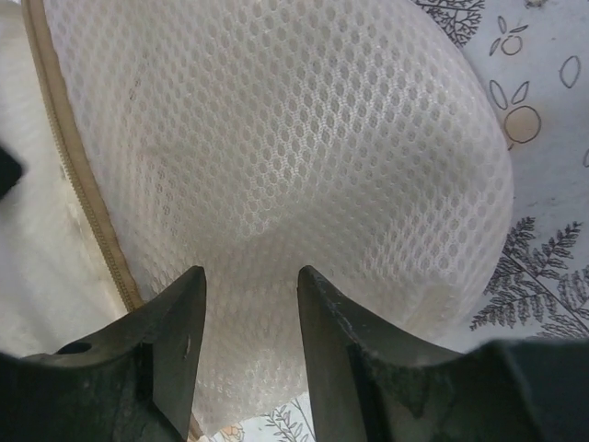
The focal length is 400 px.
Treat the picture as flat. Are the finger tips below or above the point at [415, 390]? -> above
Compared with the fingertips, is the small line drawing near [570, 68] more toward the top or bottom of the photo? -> top
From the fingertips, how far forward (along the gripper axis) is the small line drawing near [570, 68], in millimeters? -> 28mm
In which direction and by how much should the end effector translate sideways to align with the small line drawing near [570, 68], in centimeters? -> right by 9.4cm
